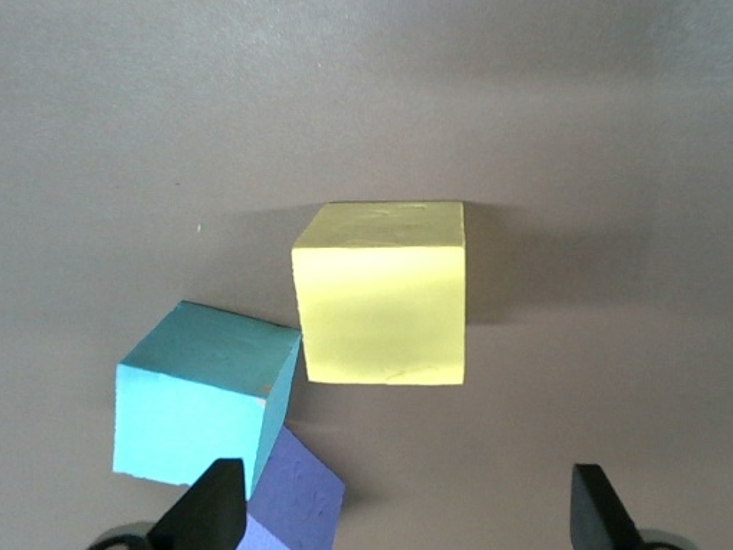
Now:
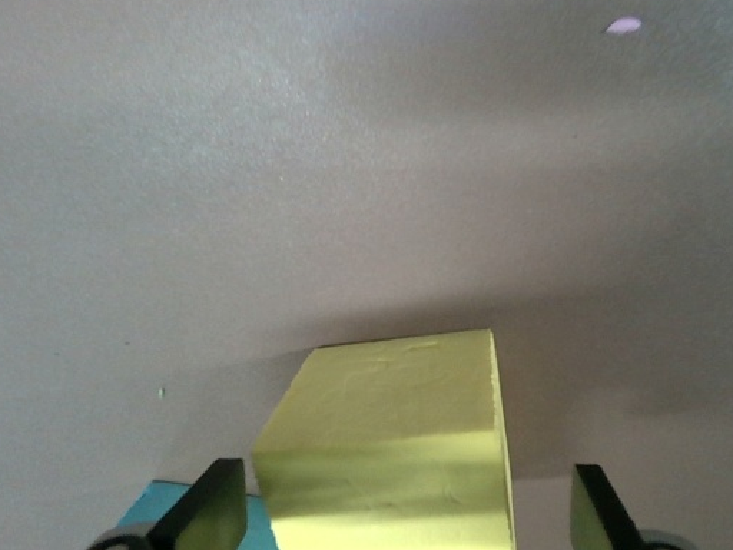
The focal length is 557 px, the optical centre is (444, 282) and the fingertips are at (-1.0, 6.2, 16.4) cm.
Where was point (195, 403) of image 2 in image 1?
[226, 239]
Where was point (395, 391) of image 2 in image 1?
[392, 227]
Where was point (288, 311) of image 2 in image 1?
[310, 172]
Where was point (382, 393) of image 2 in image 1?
[383, 227]
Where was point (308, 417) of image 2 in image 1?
[331, 234]
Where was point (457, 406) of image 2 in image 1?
[438, 234]
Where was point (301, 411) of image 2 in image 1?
[325, 232]
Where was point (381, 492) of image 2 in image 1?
[381, 285]
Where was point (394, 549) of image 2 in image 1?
[383, 330]
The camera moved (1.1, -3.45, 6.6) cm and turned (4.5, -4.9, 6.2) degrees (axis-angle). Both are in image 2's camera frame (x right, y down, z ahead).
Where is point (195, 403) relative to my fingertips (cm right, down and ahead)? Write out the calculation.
Same point in image 1: (226, 239)
Lens distortion: small
Corrected for the turn = (226, 239) rotated by (-4.5, 4.9, -6.2) degrees = (279, 304)
Disparity in y = 304 − 403 = -99 px
Pixels from centre = 304 − 282 = 22 px
Depth = (focal length × move down − pixels from centre × move ahead) / disparity = (557 × (-3.45) − 22 × 6.6) / (-99) = (-1921.65 − 145.2) / (-99) = -2066.85 / (-99) = 20.9 cm
Right of the camera = (x − centre x) × depth / focal length = (195 − 444) × 20.9 / 557 = -9.3 cm
Down from the camera = (y − centre y) × depth / focal length = (403 − 282) × 20.9 / 557 = 4.5 cm
Offset = (right, down, depth) − fingertips = (-9.3, 4.5, 20.9) − (-1.0, 6.2, 16.4) = (-8.3, -1.7, 4.5) cm
Is that point where the fingertips would close? no
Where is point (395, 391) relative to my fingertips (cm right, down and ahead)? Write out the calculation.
Same point in image 1: (392, 227)
Lens distortion: small
Corrected for the turn = (392, 227) rotated by (-4.5, 4.9, -6.2) degrees = (437, 274)
Disparity in y = 274 − 391 = -117 px
Pixels from centre = 274 − 282 = -8 px
Depth = (focal length × move down − pixels from centre × move ahead) / disparity = (557 × (-3.45) − (-8) × 6.6) / (-117) = (-1921.65 − (-52.8)) / (-117) = -1868.85 / (-117) = 16.0 cm
Right of the camera = (x − centre x) × depth / focal length = (395 − 444) × 16.0 / 557 = -1.4 cm
Down from the camera = (y − centre y) × depth / focal length = (391 − 282) × 16.0 / 557 = 3.1 cm
Offset = (right, down, depth) − fingertips = (-1.4, 3.1, 16.0) − (-1.0, 6.2, 16.4) = (-0.4, -3.1, -0.4) cm
Is that point where the fingertips would close? no
